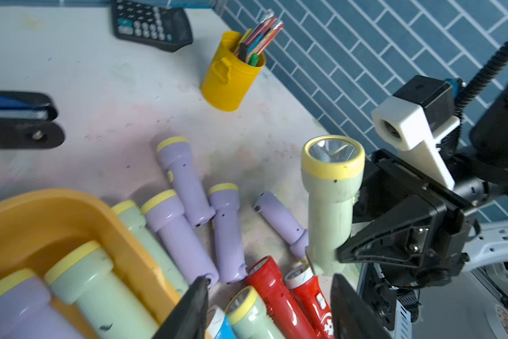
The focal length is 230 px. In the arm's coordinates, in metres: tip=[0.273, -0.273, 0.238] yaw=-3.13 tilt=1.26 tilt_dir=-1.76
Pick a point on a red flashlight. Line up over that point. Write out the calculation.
Red flashlight: pixel (266, 277)
Spot straight below the gripper: (150, 332)
Gap right in the image ~ 0.116 m
Gap up in the image ~ 0.056 m
Image right, in the arm's axes = (cos(yaw), sin(yaw)) = (cos(-3.13), sin(-3.13)) = (-1.000, -0.012)
Image up, in the arm's axes = (-sin(yaw), cos(yaw)) = (0.012, -1.000)
Move = gap right * image right + gap up * image up = 0.116 * (-1.000, -0.012) + 0.056 * (0.012, -1.000) = (-0.115, -0.057) m
New position = tip + move = (0.273, -0.273) + (-0.115, -0.057) = (0.158, -0.330) m
Distance to move = sqrt((-0.115)**2 + (-0.057)**2) = 0.128 m
Lined up already (within 0.02 m)? 0.128 >= 0.02, so no
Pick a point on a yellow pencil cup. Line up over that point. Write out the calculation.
Yellow pencil cup: pixel (231, 75)
Spot straight below the gripper: (150, 332)
Gap right in the image ~ 0.013 m
Gap up in the image ~ 0.349 m
Image right, in the arm's axes = (cos(yaw), sin(yaw)) = (cos(-3.13), sin(-3.13)) = (-1.000, -0.012)
Image up, in the arm's axes = (-sin(yaw), cos(yaw)) = (0.012, -1.000)
Move = gap right * image right + gap up * image up = 0.013 * (-1.000, -0.012) + 0.349 * (0.012, -1.000) = (-0.009, -0.349) m
New position = tip + move = (0.273, -0.273) + (-0.009, -0.349) = (0.264, -0.622) m
Distance to move = sqrt((-0.009)**2 + (-0.349)**2) = 0.349 m
Lined up already (within 0.02 m)? 0.349 >= 0.02, so no
